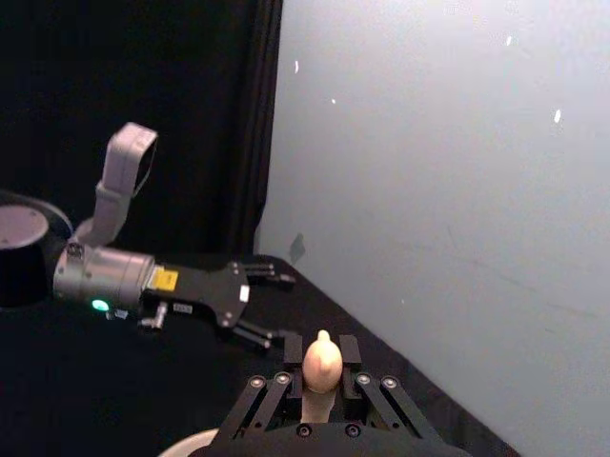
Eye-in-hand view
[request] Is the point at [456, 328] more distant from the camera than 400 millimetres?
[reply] yes
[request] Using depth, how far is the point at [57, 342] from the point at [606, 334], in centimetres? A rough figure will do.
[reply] 60
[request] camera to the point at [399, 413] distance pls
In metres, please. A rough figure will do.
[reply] 0.12
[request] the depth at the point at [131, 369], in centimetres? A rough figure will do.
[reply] 44
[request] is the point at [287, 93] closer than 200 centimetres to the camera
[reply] yes
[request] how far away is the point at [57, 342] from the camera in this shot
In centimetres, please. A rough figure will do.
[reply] 46
